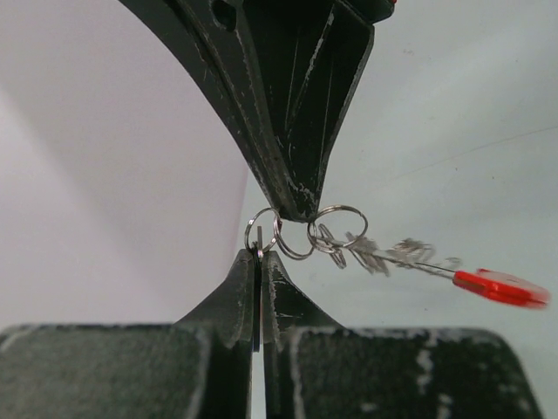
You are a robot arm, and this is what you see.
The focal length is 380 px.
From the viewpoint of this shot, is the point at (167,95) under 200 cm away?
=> Yep.
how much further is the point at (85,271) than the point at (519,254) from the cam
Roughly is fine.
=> 32 cm.
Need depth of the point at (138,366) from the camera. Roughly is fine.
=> 3 cm.
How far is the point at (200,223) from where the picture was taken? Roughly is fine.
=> 76 cm.
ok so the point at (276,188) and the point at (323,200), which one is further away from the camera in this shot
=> The point at (323,200).
